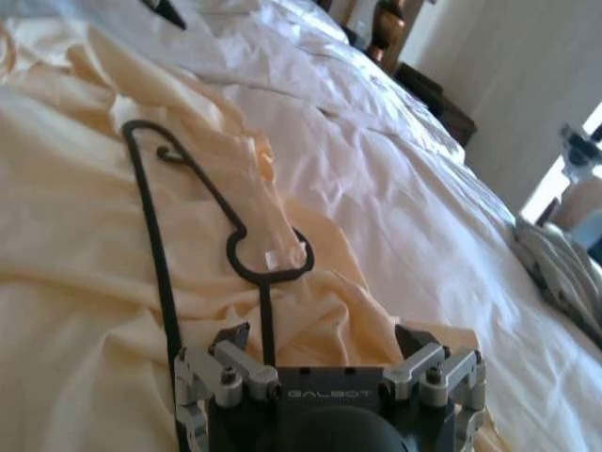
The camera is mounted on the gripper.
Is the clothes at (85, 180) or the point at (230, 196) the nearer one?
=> The clothes at (85, 180).
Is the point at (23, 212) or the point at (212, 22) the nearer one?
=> The point at (23, 212).
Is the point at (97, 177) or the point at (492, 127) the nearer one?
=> The point at (97, 177).
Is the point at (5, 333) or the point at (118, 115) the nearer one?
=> The point at (5, 333).
